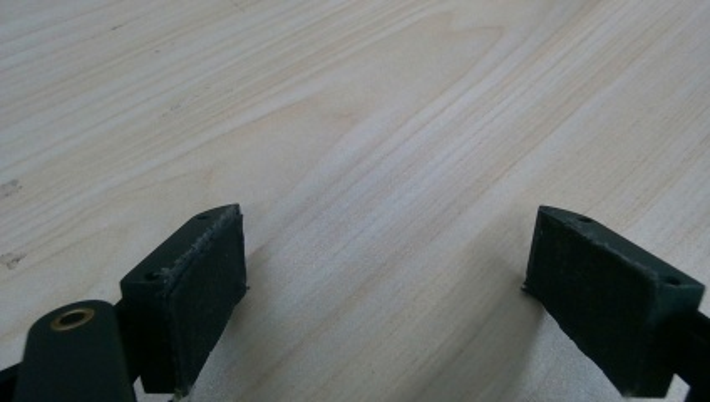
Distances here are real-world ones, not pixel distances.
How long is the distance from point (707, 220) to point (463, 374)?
95 mm

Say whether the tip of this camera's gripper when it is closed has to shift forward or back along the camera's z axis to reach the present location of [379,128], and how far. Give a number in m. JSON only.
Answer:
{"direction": "forward", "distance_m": 0.019}

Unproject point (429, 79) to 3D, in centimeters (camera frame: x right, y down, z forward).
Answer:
(2.9, -4.8, 14.3)

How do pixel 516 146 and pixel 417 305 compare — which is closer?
pixel 417 305

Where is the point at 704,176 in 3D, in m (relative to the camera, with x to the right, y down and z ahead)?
(0.119, -0.008, 0.123)

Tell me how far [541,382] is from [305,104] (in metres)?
0.116

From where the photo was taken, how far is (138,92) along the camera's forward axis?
0.141m

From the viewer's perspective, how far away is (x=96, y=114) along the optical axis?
13.6 cm

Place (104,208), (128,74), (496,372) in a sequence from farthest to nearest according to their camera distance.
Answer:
(128,74) > (104,208) > (496,372)

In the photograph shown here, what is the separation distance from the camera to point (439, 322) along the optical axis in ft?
0.334

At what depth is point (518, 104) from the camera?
0.138 meters

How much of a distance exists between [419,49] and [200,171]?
0.100 m

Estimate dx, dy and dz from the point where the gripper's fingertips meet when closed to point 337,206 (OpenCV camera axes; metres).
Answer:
(-0.015, -0.006, 0.005)

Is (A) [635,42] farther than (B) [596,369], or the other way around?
(A) [635,42]

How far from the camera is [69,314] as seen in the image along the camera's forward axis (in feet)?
0.190

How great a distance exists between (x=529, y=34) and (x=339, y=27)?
83mm

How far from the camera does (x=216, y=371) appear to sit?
9.7cm

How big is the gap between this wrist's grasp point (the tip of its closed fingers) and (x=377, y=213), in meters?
0.006

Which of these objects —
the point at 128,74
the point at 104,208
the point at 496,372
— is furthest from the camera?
the point at 128,74

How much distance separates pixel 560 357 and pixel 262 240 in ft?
0.299

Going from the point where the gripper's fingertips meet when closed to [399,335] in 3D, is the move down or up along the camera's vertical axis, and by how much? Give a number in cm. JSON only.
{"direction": "down", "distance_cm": 3.0}

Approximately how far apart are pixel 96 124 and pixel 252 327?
0.321 ft

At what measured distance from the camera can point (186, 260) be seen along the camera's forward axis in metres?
0.066

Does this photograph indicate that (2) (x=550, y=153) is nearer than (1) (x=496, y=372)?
No

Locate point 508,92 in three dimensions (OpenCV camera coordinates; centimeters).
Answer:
(5.9, -4.2, 14.0)

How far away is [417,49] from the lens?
0.151 metres

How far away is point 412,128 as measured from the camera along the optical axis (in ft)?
0.435
